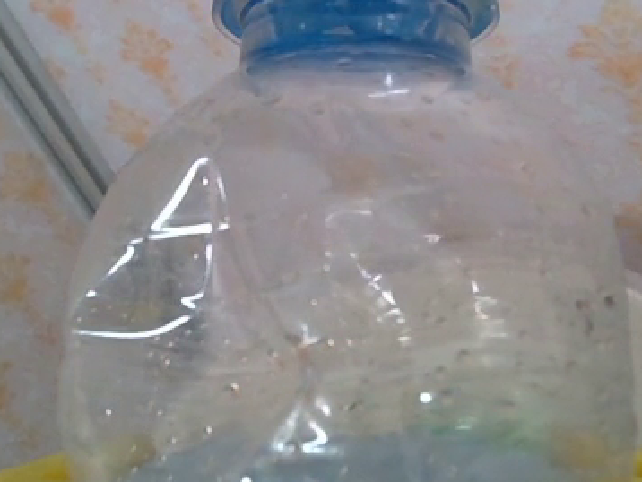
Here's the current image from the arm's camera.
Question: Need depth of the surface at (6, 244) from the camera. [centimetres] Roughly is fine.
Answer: Roughly 64 cm.

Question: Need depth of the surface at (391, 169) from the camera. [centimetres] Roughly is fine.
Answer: Roughly 6 cm.

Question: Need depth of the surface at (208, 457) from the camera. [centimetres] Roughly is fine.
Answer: Roughly 5 cm.

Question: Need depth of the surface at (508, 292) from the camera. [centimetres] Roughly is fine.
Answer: Roughly 6 cm.

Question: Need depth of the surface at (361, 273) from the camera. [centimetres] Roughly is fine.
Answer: Roughly 6 cm.

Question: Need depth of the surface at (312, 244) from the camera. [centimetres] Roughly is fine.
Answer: Roughly 6 cm.

